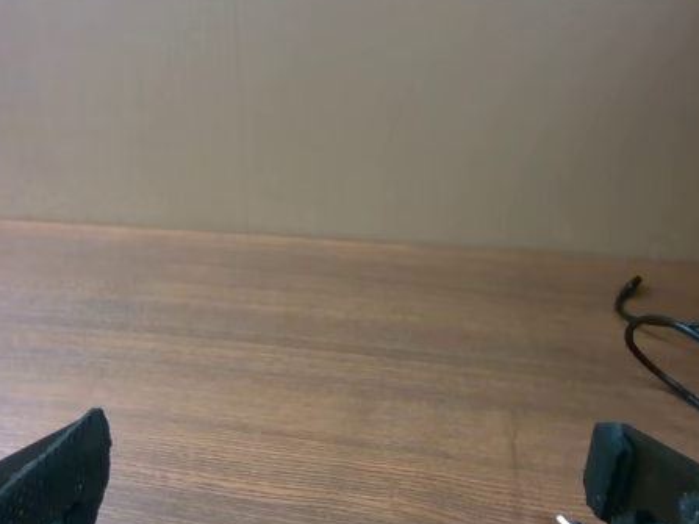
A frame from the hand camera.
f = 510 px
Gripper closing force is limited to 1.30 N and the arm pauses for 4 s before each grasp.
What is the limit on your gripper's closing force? 1.30 N
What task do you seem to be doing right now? It isn't clear what the task is, as the gripper is open over a mostly empty surface and isn't holding anything.
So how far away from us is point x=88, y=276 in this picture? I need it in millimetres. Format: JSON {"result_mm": 546}
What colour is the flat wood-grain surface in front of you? The wood-grain surface is brown.
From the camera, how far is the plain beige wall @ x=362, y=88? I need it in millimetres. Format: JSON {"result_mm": 556}
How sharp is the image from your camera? Slightly soft, but clear enough
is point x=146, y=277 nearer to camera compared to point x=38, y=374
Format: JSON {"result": false}
